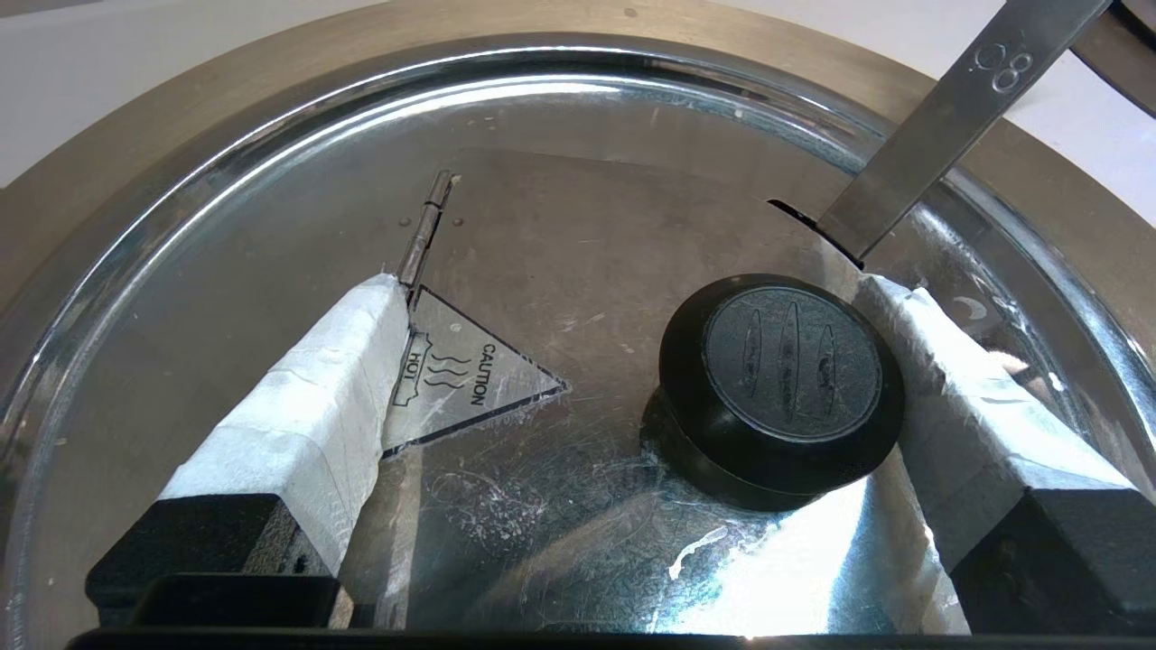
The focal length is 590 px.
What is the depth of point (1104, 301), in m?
0.145
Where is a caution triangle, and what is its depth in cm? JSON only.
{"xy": [471, 380], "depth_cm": 13.3}
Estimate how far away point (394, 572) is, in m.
0.108
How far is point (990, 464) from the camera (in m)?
0.083
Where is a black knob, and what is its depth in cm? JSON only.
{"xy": [780, 394], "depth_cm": 10.6}
